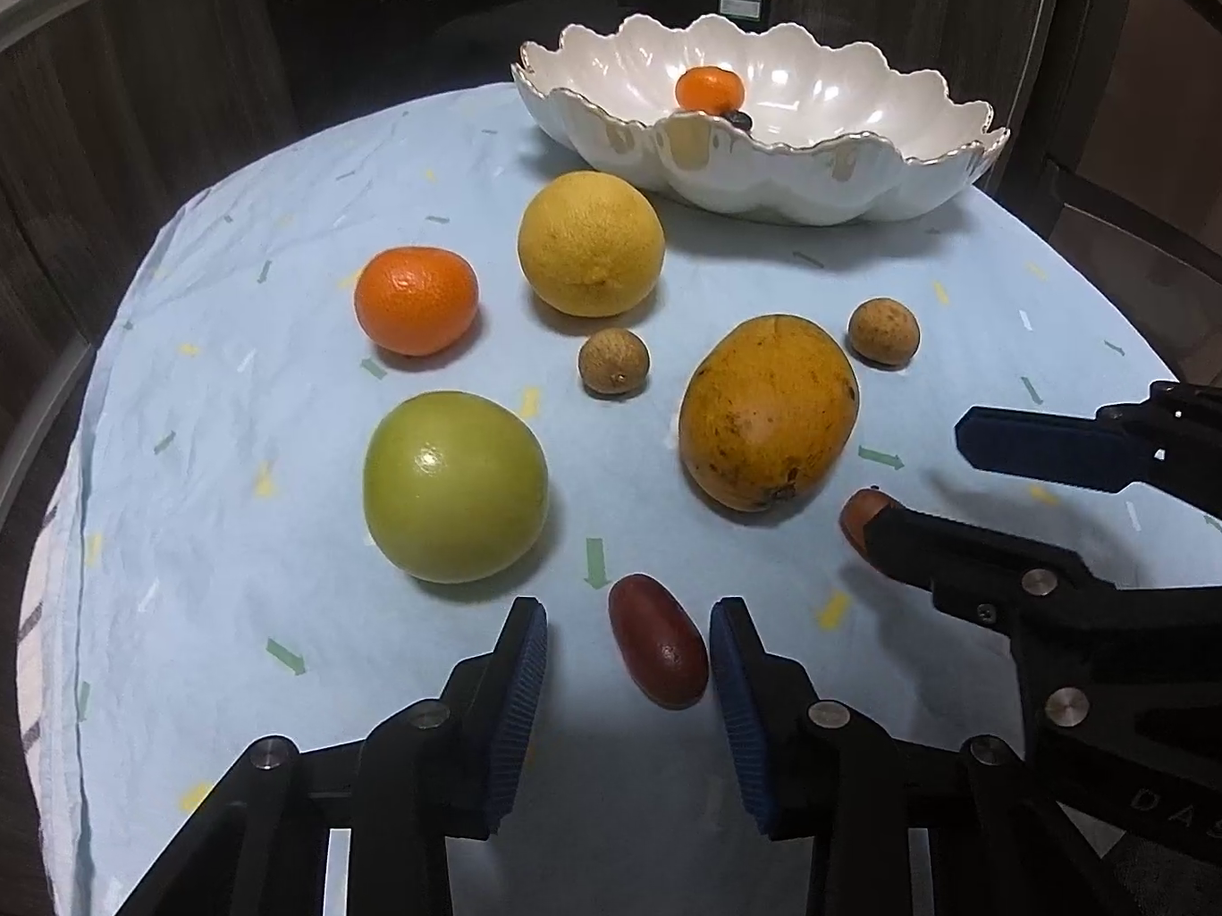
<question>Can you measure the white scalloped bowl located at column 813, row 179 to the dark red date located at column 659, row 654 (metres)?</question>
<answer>0.184</answer>
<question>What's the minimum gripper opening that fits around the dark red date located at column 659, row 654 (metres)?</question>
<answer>0.019</answer>
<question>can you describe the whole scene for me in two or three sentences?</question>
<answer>a round-edged table is covered with a light blue cloth dotted with little green, yellow and white marks, and different fruits are spread across it. a shiny white bowl with a wavy gold-trimmed rim sits at the back with an orange fruit inside. black gripper fingers with blue pads reach in from the bottom and the right.</answer>
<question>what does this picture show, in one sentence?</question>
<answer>robot grippers reaching over a cloth-covered table with assorted fruit and a white bowl on it.</answer>
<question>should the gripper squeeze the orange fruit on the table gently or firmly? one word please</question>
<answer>gently</answer>
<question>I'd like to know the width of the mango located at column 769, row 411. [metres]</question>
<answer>0.046</answer>
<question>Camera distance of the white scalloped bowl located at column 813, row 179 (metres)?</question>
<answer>0.187</answer>
